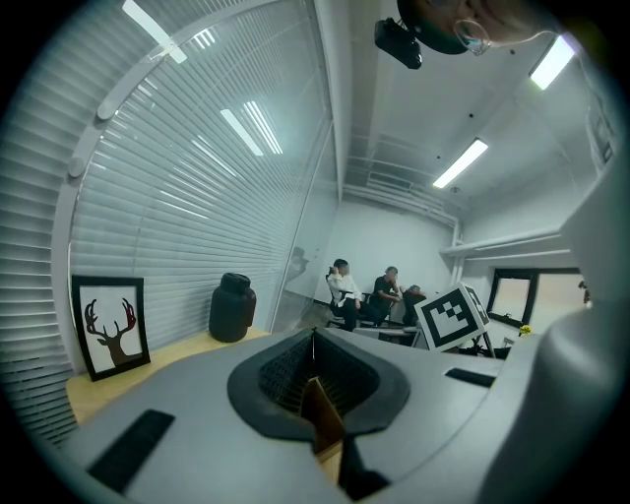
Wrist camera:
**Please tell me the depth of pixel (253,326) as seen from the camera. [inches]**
around 33.6in

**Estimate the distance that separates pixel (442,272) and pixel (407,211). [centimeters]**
around 175.1cm

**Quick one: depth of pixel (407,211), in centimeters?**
around 326.2cm

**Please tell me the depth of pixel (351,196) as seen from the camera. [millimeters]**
around 3479mm

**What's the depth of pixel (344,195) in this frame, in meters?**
around 3.500m

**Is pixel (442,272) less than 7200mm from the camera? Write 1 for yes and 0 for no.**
1

